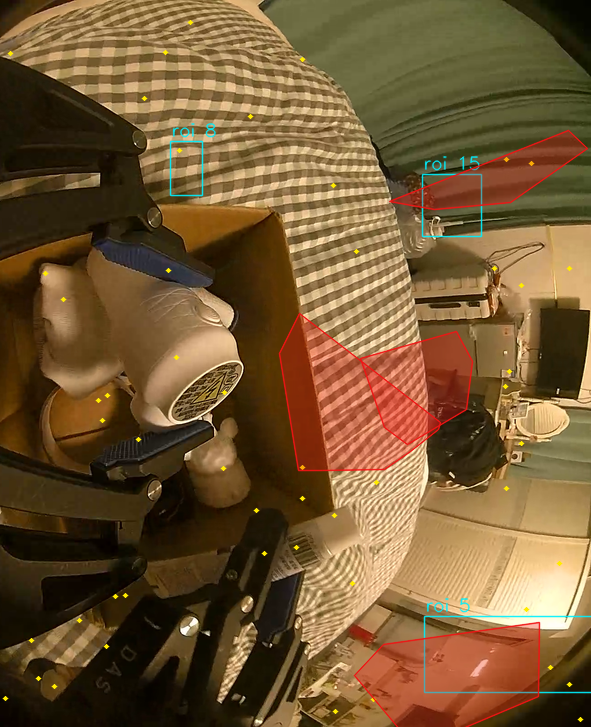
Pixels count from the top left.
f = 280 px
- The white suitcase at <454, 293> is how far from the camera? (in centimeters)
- 142.1 cm
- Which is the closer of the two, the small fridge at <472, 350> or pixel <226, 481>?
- pixel <226, 481>
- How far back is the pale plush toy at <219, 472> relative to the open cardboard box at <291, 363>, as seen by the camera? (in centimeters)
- 3.2 cm
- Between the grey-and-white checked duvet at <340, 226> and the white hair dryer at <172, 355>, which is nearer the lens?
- the white hair dryer
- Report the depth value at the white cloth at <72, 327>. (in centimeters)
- 10.6 cm
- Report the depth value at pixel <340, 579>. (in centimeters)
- 28.1 cm
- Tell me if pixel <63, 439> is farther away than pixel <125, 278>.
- yes
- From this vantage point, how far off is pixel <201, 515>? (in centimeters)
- 19.6 cm
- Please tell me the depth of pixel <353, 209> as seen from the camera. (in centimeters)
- 29.4 cm
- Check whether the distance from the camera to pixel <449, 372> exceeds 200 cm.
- no
